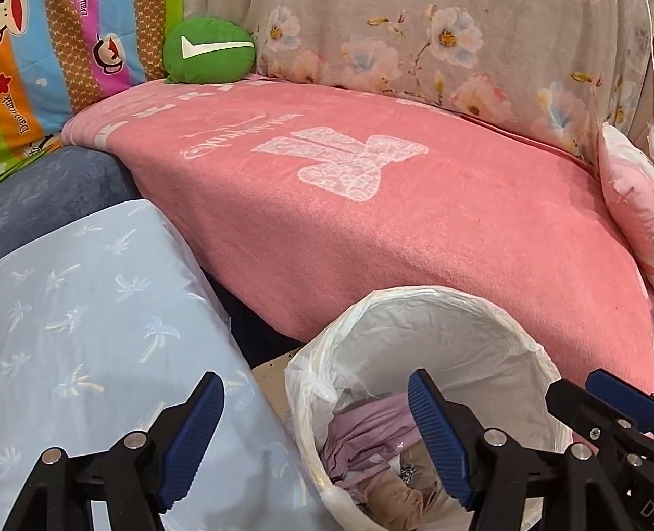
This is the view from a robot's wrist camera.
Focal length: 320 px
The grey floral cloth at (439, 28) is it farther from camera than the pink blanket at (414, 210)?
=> yes
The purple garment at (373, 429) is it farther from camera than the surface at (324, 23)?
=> no
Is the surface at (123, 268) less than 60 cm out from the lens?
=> yes
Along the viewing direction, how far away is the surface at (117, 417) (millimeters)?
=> 192 mm from the camera.
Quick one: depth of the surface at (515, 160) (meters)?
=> Close to 0.570 m.
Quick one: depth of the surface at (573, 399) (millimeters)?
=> That's 102 mm.
